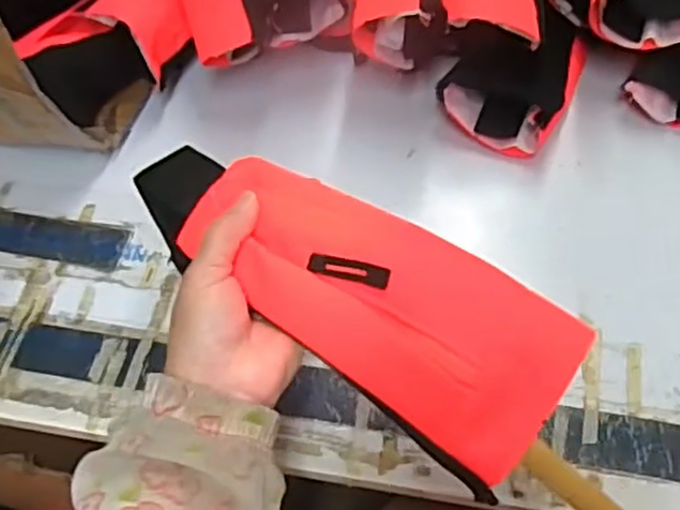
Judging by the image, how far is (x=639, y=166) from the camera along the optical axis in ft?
1.990

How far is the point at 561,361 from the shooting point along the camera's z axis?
38.6 centimetres

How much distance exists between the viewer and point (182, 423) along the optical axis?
0.357 metres

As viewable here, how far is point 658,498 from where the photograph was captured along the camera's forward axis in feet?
1.552

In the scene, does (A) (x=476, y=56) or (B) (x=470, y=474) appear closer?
(B) (x=470, y=474)

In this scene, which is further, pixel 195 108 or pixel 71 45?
pixel 195 108

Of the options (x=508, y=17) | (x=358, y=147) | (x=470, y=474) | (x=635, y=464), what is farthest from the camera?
(x=358, y=147)

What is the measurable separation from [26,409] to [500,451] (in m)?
0.348

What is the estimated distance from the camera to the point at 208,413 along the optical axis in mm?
367

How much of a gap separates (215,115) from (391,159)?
171mm

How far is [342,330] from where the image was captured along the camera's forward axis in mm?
393

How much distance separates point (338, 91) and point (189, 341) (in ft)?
1.211

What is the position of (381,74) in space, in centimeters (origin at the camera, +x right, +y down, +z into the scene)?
(3.9, -17.0, 68.7)

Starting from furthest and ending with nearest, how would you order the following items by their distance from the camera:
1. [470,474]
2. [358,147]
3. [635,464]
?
[358,147] > [635,464] > [470,474]

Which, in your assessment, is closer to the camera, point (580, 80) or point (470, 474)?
point (470, 474)

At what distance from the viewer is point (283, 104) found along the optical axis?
683 millimetres

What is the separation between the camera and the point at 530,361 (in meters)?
0.382

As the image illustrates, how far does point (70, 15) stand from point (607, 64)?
479mm

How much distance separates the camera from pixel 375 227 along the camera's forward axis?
0.416m

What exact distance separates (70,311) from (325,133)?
26.3cm

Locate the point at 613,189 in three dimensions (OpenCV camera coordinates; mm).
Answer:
(226, -54, 601)

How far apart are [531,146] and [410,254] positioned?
254mm

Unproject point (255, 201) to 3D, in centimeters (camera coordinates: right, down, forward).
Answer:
(-4.8, -3.0, 41.9)
